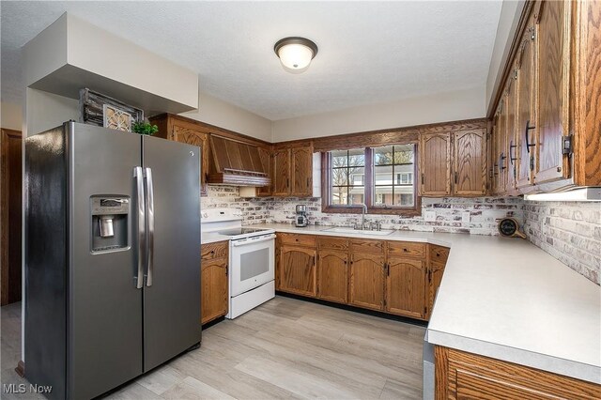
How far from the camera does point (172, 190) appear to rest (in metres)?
2.26

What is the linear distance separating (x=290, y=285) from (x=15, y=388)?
2552 mm

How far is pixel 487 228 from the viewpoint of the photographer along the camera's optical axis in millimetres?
3174

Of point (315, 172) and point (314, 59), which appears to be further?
point (315, 172)

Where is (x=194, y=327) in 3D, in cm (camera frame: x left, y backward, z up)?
(90, -246, -109)

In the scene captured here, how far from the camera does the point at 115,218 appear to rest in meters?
1.94

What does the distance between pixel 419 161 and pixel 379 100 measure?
2.93 feet

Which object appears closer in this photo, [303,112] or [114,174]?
[114,174]

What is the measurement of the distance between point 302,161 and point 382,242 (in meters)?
1.62

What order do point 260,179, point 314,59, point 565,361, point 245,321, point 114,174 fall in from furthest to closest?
point 260,179
point 245,321
point 314,59
point 114,174
point 565,361

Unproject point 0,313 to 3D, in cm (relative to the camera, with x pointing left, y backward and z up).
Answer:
(348, -334, -131)

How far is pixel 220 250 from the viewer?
119 inches

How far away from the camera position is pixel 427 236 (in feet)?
10.2

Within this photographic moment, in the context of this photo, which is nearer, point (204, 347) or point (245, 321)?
point (204, 347)

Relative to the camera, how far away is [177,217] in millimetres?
2289

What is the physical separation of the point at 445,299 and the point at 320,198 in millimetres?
3092

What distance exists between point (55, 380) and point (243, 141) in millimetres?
2900

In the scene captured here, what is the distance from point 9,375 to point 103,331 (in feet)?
3.47

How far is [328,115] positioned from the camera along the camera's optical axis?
398cm

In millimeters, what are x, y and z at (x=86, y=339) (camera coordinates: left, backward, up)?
(1304, -1758, -851)

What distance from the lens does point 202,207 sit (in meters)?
3.49

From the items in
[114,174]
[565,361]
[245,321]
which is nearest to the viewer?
[565,361]

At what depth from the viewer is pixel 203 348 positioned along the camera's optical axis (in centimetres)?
251
